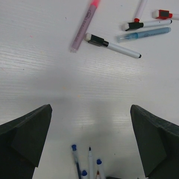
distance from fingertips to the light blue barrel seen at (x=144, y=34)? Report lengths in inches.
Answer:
7.6 in
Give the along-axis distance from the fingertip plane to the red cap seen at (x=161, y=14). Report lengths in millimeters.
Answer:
204 mm
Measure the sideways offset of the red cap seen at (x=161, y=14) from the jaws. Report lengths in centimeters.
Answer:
13.0 cm to the right
